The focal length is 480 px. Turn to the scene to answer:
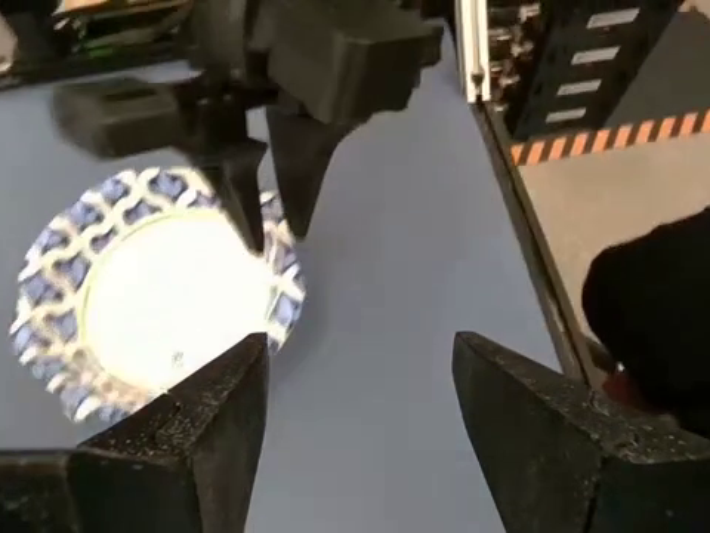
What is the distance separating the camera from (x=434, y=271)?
1.174ft

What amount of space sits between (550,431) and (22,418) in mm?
343

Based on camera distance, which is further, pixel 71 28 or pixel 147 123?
pixel 71 28

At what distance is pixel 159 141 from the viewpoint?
0.197m

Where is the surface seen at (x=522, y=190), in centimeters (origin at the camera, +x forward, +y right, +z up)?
(38.7, 13.1, 6.0)

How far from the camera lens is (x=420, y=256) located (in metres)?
0.364

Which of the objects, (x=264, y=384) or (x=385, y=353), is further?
(x=385, y=353)

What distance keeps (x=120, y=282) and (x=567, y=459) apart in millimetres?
302

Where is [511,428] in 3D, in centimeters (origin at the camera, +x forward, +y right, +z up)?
(8.3, 2.6, -2.7)

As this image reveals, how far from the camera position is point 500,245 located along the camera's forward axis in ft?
1.212

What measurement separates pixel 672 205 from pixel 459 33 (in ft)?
4.128

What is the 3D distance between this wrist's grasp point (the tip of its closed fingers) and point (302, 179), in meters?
0.149

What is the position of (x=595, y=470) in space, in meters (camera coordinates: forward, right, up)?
(0.063, 0.031, -0.026)

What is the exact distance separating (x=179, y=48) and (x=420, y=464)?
0.409 meters

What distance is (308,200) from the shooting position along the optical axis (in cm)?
24.7

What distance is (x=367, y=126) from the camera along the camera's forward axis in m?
0.434

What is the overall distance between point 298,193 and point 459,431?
0.578ft

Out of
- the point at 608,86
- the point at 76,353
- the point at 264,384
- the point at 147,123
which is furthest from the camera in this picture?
the point at 608,86

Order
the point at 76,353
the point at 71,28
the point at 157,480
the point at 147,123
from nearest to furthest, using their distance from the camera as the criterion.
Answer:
1. the point at 157,480
2. the point at 147,123
3. the point at 76,353
4. the point at 71,28

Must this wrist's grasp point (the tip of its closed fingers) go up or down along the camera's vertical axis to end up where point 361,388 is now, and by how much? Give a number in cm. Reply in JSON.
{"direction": "down", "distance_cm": 6.0}

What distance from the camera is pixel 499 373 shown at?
0.086m

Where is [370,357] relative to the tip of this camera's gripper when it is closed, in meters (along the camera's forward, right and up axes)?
(0.214, 0.009, -0.041)

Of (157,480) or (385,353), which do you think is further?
(385,353)

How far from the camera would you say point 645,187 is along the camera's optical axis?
1.423 metres

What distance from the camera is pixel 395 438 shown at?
297 millimetres

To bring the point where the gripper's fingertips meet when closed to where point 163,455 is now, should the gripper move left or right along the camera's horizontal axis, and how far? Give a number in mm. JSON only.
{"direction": "left", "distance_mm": 24}

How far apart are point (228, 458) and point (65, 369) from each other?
25.0 centimetres
